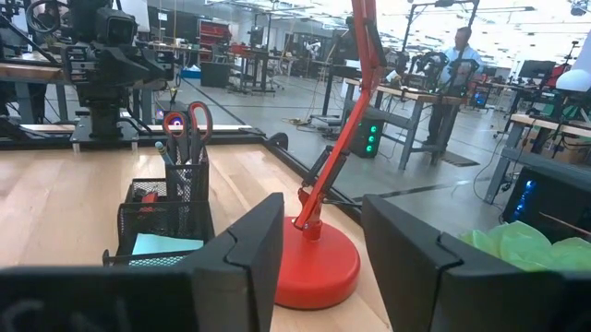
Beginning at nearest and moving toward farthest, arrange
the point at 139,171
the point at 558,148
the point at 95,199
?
the point at 95,199
the point at 139,171
the point at 558,148

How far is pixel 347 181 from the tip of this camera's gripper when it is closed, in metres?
2.796

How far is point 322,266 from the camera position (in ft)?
1.111

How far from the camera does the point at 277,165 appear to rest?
69.6 cm

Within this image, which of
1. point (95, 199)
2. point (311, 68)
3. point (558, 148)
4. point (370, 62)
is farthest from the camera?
point (311, 68)

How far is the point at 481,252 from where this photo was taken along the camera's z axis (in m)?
0.065

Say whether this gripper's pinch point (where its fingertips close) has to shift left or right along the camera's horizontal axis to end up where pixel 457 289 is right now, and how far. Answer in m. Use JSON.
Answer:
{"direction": "right", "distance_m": 0.019}

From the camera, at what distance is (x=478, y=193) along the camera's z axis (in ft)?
9.822

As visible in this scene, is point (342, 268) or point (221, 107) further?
point (221, 107)

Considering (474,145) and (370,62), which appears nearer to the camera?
(370,62)

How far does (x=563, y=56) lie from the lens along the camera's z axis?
449.4 centimetres

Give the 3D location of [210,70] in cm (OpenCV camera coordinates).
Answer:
(-144.1, -161.8, 511.2)

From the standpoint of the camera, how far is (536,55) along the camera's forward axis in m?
4.560

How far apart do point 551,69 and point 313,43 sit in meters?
3.706

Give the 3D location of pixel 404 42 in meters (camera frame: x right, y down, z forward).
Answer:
(1.454, -1.626, 3.962)

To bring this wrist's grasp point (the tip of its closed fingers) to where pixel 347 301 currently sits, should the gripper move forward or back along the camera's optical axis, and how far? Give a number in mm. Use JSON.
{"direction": "forward", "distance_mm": 222}

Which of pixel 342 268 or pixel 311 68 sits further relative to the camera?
pixel 311 68

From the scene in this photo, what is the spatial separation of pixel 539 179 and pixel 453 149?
1.898 m

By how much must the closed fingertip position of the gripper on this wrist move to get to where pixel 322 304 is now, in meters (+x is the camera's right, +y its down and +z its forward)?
(0.019, 0.128, 0.204)

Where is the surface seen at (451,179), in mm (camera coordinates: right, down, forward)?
(1713, 155, 3267)

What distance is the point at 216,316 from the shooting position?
4.2 centimetres

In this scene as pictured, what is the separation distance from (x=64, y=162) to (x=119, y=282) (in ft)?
2.188

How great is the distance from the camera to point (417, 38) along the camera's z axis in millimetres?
4020

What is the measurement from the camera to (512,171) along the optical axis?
8.977 ft

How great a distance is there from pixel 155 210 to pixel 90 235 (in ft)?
0.284

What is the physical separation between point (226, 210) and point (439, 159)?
3934 mm

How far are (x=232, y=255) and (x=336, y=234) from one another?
0.351 m
